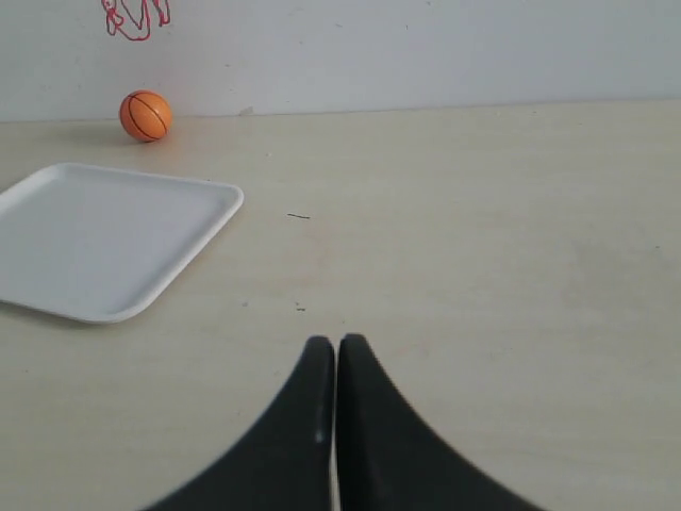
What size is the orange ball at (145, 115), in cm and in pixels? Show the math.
True size ≈ 6.0 cm
Edge pixels: (145, 91), (145, 142)
Size in pixels = 142 - 91 = 51 px
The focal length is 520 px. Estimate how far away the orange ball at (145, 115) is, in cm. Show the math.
Depth = focal length × true size / size in pixels = 520 × 6.0 / 51 = 61.2 cm
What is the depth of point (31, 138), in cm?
69.9
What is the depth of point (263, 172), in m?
0.561
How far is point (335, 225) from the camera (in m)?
0.469
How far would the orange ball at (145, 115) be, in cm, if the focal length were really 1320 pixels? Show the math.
Depth = focal length × true size / size in pixels = 1320 × 6.0 / 51 = 155.3 cm
